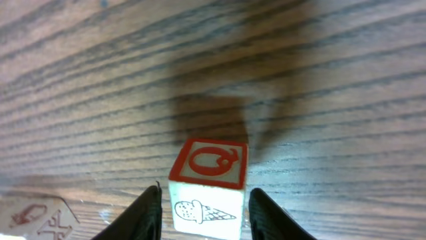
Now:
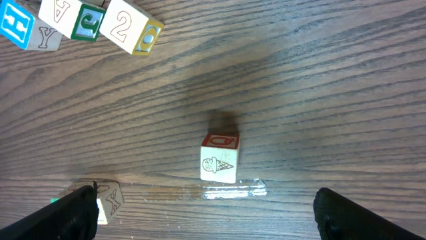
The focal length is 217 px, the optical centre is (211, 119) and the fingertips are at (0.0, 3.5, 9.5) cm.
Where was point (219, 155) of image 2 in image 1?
[207, 198]
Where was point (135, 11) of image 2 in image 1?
out of view
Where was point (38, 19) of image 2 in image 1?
out of view
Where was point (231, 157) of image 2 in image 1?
[232, 201]
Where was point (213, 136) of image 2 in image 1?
[197, 145]
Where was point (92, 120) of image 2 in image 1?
out of view
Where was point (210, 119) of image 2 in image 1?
[191, 111]
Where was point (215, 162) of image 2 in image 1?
[200, 208]
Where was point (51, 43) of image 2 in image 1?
out of view
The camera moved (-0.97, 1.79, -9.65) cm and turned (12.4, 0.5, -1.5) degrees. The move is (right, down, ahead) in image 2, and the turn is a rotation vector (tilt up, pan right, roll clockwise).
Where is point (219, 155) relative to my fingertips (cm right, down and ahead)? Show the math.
Match in image 1: (207, 198)
Lens distortion: small
Corrected for the turn = (207, 198) rotated by (-12.4, -0.5, 1.5) degrees = (202, 257)
Parallax in y = 257 − 155 = 102 px
Pixels from centre = 257 − 119 = 138 px
Depth = (focal length × move down − pixels from centre × move ahead) ÷ parallax = (217 × 1.79 − 138 × (-9.65)) ÷ 102 = (388.43 − (-1331.7)) ÷ 102 = 1720.13 ÷ 102 = 16.9 cm
Right of the camera = (x − centre x) × depth ÷ focal length = (219 − 211) × 16.9 ÷ 217 = 0.6 cm
Down from the camera = (y − centre y) × depth ÷ focal length = (155 − 119) × 16.9 ÷ 217 = 2.8 cm
Offset = (right, down, depth) − fingertips = (0.6, 2.8, 16.9) − (0.0, 3.5, 9.5) = (0.6, -0.7, 7.4) cm
Would the fingertips close on that exact spot? no
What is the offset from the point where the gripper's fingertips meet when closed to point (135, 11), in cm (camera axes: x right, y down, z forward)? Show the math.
Match in image 1: out of view, so can't triangulate
Depth ≈ 15.1 cm
Right of the camera = (x − centre x) × depth ÷ focal length = (135 − 211) × 15.1 ÷ 217 = -5.3 cm
Down from the camera = (y − centre y) × depth ÷ focal length = (11 − 119) × 15.1 ÷ 217 = -7.5 cm
Offset = (right, down, depth) − fingertips = (-5.3, -7.5, 15.1) − (0.0, 3.5, 9.5) = (-5.3, -11.0, 5.6) cm
Would the fingertips close on that exact spot? no
